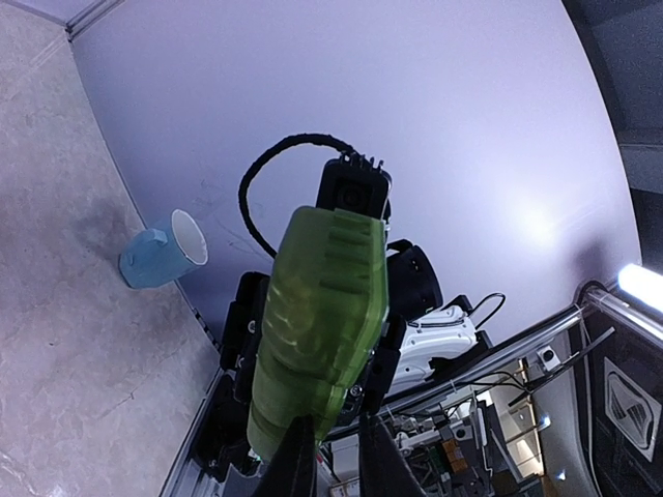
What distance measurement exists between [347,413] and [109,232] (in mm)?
444

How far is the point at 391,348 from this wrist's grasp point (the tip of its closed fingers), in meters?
0.115

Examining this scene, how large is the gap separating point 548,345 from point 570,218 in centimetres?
28.3

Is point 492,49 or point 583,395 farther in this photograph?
point 583,395

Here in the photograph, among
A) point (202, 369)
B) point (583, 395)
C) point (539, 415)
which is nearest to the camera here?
point (202, 369)

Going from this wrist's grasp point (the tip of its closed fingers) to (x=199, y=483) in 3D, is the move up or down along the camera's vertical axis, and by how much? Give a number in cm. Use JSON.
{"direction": "down", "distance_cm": 24.8}

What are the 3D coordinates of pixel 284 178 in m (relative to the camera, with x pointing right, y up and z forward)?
(-0.085, 0.123, 0.629)

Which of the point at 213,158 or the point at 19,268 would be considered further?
the point at 213,158

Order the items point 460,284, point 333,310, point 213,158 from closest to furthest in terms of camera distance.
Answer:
point 333,310 < point 213,158 < point 460,284

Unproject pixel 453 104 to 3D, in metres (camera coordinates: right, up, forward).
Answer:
(0.216, 0.260, 0.599)

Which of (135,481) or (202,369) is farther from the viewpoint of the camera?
(202,369)

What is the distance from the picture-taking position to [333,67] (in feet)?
1.907

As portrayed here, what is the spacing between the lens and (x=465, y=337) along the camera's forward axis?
16.52 inches

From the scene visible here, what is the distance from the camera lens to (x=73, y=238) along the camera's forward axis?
14.77 inches

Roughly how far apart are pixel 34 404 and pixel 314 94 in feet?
1.941

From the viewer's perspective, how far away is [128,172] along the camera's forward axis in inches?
24.21

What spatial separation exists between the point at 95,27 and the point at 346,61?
1.715 feet

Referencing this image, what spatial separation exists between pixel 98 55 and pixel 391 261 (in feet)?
2.295

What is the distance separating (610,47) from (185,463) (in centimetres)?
339.6

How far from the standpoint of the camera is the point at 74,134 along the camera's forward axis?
440 mm

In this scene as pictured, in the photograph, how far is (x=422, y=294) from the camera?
288mm

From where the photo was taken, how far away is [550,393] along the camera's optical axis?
422.2 cm

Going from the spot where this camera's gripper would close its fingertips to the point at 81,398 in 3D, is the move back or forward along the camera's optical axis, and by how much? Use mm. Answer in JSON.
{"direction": "forward", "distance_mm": 192}

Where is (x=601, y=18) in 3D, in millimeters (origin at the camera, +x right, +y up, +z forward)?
(2089, 1798, 1897)

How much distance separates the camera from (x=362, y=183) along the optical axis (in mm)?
181

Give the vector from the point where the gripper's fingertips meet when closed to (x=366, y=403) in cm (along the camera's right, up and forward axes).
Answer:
(1.8, -4.1, 10.9)

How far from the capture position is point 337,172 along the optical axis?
0.591 ft
